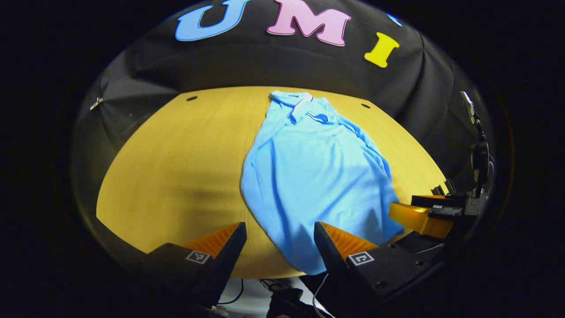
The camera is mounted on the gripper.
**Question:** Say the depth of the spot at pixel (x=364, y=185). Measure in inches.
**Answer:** Roughly 8.8 inches from the viewpoint.

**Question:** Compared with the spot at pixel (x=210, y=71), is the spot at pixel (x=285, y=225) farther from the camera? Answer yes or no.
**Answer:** no

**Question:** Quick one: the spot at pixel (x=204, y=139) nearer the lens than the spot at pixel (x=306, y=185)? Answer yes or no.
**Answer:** no

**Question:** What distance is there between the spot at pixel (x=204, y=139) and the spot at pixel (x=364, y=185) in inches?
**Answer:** Close to 13.1 inches.

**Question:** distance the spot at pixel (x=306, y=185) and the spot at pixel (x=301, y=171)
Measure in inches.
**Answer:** Approximately 1.2 inches.

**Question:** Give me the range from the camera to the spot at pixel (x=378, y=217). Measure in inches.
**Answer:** Depth: 7.0 inches.

